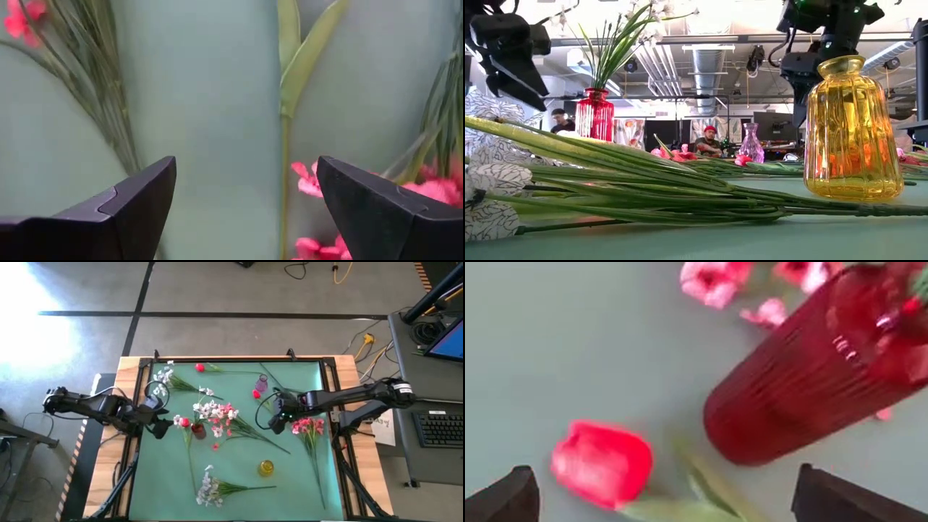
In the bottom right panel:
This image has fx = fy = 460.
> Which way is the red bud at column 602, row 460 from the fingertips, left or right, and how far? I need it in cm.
2.3 left
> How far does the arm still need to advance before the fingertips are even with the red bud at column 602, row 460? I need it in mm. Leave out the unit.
95
